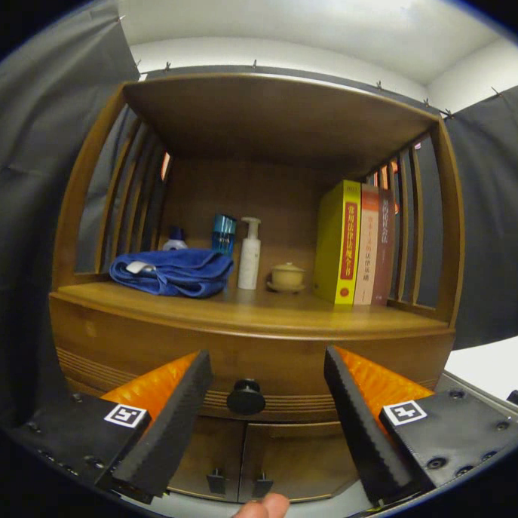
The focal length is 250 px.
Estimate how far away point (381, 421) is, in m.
0.066
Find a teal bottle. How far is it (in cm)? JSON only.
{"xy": [222, 233], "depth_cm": 55.6}
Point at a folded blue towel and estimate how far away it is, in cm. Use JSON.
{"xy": [175, 272], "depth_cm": 35.2}
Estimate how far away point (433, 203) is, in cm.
107.4
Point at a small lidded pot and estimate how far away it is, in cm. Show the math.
Position in the image: (288, 277)
Edge pixels: (267, 277), (304, 277)
Size in the image = 304 - 267 = 37 px
True size ~ 8.4 cm
Depth = focal length * true size / size in the image = 250 * 8.4 / 37 = 56.8 cm
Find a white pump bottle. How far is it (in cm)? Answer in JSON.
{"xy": [249, 255], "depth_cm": 57.4}
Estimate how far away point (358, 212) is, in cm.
46.5
